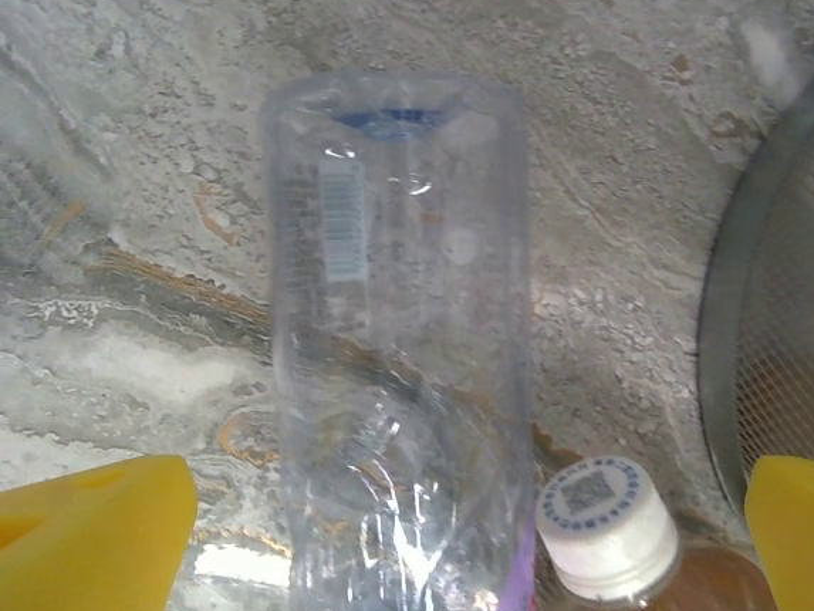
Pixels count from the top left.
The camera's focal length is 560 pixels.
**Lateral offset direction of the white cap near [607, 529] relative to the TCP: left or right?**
right

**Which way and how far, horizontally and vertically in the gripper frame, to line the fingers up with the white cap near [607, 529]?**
right 3.0 centimeters, then down 2.9 centimeters

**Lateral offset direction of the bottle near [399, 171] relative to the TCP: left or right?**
left

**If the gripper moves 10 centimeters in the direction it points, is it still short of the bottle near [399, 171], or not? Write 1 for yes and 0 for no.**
0

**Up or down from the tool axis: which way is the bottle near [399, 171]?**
up

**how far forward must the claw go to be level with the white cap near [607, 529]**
1.7 centimeters

